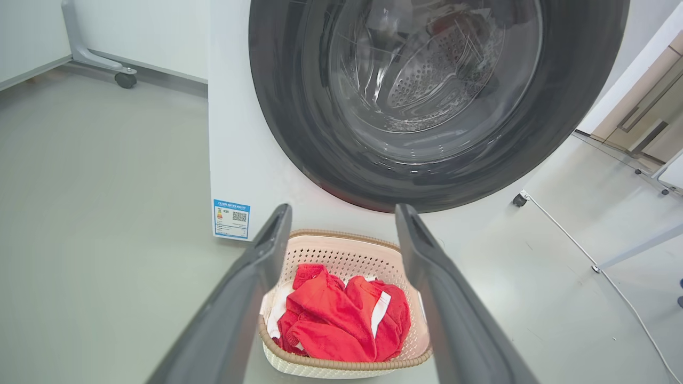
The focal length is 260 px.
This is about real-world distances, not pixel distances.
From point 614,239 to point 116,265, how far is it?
1794 millimetres

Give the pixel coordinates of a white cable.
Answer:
(586, 254)

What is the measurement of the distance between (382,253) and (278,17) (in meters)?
0.430

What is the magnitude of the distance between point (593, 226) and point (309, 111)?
4.803 ft

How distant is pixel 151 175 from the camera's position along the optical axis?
2.245 feet

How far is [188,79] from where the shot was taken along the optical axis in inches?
43.76

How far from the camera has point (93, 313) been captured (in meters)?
0.420

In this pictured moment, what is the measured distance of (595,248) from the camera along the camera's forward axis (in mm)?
1029

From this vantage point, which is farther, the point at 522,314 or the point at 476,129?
the point at 522,314

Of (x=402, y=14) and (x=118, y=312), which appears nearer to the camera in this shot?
(x=402, y=14)

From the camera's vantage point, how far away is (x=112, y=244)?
518 millimetres

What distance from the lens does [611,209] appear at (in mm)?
1331

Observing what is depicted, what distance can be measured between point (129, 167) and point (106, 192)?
0.106m

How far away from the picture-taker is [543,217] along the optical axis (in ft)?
3.607

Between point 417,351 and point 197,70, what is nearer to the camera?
point 417,351

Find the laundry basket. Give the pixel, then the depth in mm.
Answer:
[342, 251], 535 mm

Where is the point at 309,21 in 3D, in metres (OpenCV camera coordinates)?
(-0.039, -0.221, 0.305)

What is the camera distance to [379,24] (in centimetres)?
33.6

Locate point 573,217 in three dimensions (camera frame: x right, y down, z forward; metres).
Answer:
(1.066, 0.058, 1.162)
